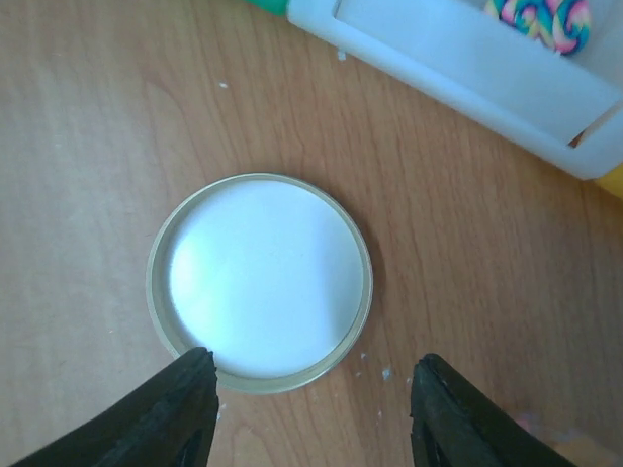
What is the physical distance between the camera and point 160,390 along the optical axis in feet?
0.237

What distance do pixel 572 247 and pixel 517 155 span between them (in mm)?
46

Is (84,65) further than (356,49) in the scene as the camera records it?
Yes

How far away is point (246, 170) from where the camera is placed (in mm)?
161

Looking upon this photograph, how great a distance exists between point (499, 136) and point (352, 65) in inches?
2.66

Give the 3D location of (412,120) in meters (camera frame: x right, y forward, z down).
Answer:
(0.041, 0.161, -0.046)

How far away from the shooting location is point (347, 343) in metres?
0.160

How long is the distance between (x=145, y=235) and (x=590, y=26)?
0.641 ft

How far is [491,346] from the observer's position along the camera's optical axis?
166mm

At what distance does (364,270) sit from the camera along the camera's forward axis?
0.523 feet

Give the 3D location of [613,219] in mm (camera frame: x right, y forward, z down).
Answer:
(128, 165, -6)

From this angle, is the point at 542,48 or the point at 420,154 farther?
the point at 420,154

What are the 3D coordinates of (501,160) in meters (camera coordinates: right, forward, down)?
(0.079, 0.163, -0.030)

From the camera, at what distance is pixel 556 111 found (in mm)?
123

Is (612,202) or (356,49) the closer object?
(356,49)

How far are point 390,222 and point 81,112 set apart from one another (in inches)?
5.23

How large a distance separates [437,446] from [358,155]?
4.33 inches

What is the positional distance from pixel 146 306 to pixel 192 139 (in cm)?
7.1

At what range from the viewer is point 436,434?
0.267 ft

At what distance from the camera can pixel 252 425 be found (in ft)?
0.543

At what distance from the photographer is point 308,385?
6.52 inches
